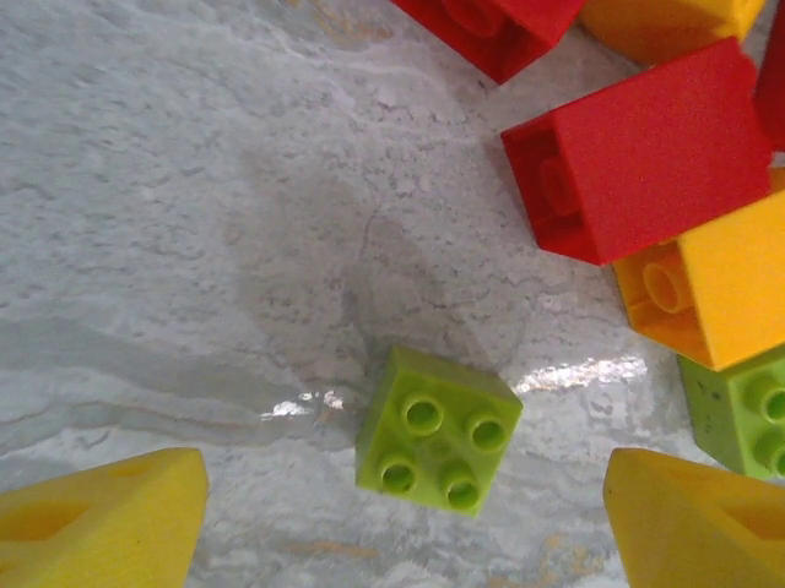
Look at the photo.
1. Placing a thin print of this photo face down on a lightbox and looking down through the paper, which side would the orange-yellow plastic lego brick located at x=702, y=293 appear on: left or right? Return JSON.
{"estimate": "left"}
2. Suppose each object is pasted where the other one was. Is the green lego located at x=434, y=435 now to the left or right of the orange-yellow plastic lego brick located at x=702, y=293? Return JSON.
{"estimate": "right"}
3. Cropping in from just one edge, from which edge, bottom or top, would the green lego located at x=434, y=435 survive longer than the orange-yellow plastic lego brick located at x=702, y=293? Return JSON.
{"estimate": "top"}
